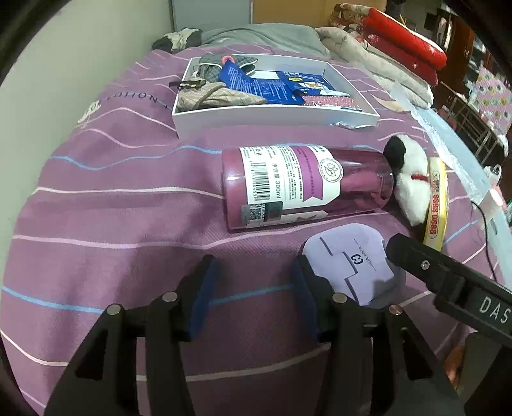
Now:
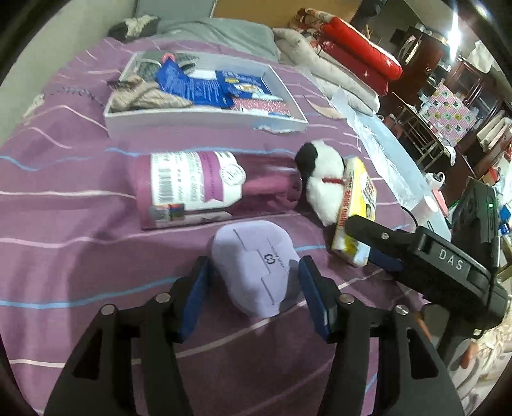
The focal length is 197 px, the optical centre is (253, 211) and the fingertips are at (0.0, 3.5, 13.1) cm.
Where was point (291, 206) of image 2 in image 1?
[382, 205]
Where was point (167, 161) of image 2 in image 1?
[259, 156]
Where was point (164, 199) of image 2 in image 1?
[259, 197]
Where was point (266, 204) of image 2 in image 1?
[359, 202]
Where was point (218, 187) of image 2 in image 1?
[317, 183]
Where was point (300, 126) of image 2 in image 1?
[372, 121]
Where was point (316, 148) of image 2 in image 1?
[403, 143]
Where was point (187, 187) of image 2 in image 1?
[285, 184]
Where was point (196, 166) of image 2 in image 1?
[292, 161]
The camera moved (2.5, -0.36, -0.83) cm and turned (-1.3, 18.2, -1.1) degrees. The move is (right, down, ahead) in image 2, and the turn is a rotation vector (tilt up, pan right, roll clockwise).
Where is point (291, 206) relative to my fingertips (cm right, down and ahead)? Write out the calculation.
In image 1: (382, 205)
Lens distortion: too large to triangulate
Depth by eye ~ 16.8 cm
Right of the camera = (x - centre x) * depth / focal length = (291 - 253) * 16.8 / 197 = 3.2 cm
Down from the camera = (y - centre y) * depth / focal length = (206 - 211) * 16.8 / 197 = -0.4 cm
Offset = (right, down, depth) - fingertips = (3.2, -0.4, 16.8) - (0.0, 3.5, 13.1) = (3.2, -3.9, 3.7) cm
Between the fingers? no
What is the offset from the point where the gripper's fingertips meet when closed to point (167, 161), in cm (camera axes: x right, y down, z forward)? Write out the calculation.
In image 1: (259, 156)
Lens distortion: too large to triangulate
Depth by eye ~ 11.7 cm
Right of the camera ~ -5.7 cm
Down from the camera ~ -3.2 cm
Offset = (right, down, depth) - fingertips = (-5.7, -3.2, 11.7) - (0.0, 3.5, 13.1) = (-5.7, -6.7, -1.4) cm
Between the fingers? no
